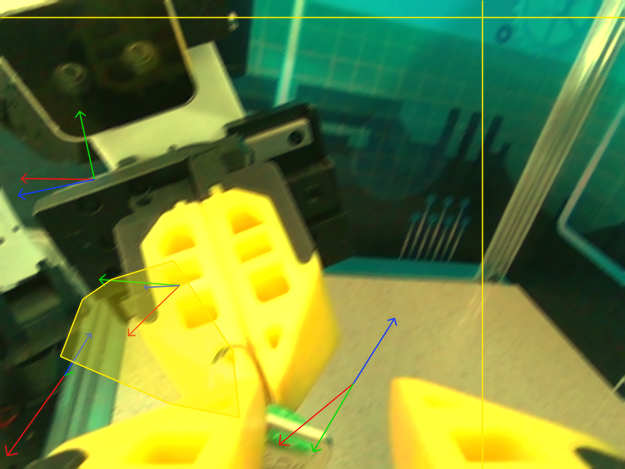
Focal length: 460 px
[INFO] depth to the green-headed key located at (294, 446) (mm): 105
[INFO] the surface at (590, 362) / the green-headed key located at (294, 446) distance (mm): 791
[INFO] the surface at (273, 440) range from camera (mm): 104
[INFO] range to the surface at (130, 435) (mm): 69
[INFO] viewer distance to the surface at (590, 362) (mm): 733
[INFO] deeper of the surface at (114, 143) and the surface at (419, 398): surface at (114, 143)
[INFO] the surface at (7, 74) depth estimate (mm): 260
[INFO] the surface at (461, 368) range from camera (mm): 659
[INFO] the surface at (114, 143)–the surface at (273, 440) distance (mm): 108
